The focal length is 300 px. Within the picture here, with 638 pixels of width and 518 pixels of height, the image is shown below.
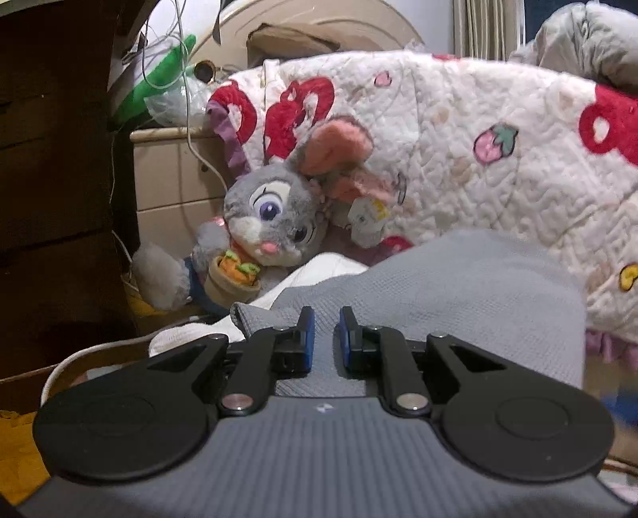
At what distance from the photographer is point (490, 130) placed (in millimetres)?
388

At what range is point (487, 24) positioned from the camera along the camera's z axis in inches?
51.89

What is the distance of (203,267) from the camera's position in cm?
49.3

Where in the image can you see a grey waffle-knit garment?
[459, 287]

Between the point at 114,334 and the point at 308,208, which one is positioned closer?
the point at 114,334

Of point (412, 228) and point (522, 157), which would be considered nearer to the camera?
point (522, 157)

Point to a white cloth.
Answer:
[319, 271]

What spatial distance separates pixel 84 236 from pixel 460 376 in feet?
1.40

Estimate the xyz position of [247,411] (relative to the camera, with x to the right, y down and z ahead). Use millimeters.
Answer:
(-17, 35, 58)

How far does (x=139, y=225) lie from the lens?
56.3cm

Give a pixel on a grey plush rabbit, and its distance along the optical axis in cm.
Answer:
(267,215), 50.9 cm

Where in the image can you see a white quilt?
(459, 140)

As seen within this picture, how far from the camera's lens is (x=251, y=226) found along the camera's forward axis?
505 millimetres

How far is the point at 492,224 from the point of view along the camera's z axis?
400 millimetres

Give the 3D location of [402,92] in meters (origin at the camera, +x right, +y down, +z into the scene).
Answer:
(0.152, -0.304, 0.495)

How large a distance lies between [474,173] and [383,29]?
3.619ft

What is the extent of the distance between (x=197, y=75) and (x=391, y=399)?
33.07 inches

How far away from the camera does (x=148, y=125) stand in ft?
1.72

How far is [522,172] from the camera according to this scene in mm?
353

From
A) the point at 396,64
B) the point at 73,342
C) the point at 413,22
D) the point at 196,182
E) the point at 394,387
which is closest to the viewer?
the point at 394,387

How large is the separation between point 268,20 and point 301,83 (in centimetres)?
39.2

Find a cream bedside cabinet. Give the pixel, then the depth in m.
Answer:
[172,179], 0.582 m
